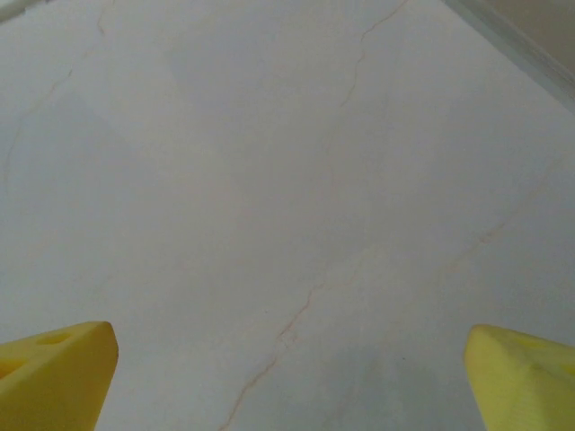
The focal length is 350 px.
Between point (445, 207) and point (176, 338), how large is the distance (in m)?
0.161

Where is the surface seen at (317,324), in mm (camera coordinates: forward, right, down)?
(179, 16, 55)

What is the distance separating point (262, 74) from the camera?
253mm

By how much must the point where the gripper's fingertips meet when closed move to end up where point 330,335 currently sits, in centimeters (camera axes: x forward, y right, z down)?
(8.2, 2.1, 2.6)

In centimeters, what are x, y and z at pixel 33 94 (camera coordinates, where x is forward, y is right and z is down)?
(28.3, -20.4, -9.8)

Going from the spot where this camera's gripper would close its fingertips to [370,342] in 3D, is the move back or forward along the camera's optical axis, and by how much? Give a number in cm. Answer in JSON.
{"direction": "forward", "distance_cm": 7.8}

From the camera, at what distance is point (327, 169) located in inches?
8.41

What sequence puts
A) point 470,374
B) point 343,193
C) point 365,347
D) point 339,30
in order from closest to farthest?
1. point 470,374
2. point 365,347
3. point 343,193
4. point 339,30

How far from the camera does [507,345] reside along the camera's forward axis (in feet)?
0.256

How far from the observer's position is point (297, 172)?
0.216 metres

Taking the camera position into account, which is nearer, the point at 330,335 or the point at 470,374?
the point at 470,374

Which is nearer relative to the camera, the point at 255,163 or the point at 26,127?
the point at 255,163

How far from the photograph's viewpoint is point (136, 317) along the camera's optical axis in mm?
195

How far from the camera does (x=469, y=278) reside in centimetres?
17.6

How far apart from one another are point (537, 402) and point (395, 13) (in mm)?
266

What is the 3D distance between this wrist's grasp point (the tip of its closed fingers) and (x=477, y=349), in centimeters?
4.8

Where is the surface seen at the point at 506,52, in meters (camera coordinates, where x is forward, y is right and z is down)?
(0.227, 0.143, -0.106)

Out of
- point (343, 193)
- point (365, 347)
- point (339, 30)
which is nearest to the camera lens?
point (365, 347)

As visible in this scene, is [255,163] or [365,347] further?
[255,163]

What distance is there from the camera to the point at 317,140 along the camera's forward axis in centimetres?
22.3

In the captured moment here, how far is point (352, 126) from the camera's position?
22.3cm

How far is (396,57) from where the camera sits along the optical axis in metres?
0.240

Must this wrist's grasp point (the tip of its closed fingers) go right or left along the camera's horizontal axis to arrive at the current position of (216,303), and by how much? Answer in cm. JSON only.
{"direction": "left", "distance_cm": 3.9}

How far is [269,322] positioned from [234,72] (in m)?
0.179

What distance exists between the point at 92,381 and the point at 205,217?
0.440 feet

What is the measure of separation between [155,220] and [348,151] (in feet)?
0.413

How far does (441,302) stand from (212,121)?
0.591 feet
